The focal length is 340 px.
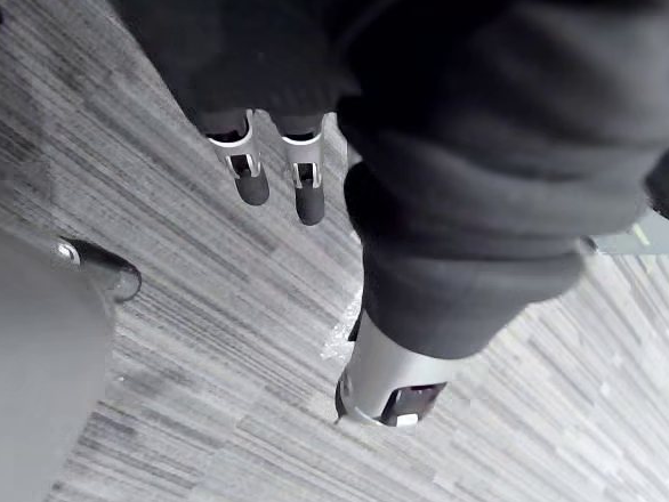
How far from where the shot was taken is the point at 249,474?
0.591 m

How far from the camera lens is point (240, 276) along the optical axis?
58.0 centimetres

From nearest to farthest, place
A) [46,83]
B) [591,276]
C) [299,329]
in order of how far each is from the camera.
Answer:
[46,83], [299,329], [591,276]

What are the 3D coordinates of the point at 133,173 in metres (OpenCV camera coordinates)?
(-0.287, -0.109, 0.515)

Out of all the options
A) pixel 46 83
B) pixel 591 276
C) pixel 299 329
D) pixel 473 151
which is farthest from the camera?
pixel 591 276

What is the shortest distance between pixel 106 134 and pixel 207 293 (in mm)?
262

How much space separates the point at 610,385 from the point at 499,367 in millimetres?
503

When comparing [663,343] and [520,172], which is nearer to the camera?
[520,172]

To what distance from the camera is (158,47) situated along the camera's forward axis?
70 millimetres

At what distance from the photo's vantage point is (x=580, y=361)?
37.44 inches

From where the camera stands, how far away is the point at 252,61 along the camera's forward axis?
0.071 metres

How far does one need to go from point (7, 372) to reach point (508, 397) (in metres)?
0.958

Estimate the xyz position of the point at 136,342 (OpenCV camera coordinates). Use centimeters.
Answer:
(-29.6, 13.9, 52.7)

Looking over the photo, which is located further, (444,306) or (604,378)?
(604,378)

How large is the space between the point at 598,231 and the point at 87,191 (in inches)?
23.16

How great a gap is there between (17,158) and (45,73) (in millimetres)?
114

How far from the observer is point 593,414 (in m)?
0.977

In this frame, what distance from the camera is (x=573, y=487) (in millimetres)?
941

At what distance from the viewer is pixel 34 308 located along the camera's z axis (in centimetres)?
16.4

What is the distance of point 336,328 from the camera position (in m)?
0.646

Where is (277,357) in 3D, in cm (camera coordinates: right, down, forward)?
(-9.9, 19.0, 60.6)

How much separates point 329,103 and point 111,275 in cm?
51.9

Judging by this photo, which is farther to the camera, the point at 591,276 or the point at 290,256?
the point at 591,276
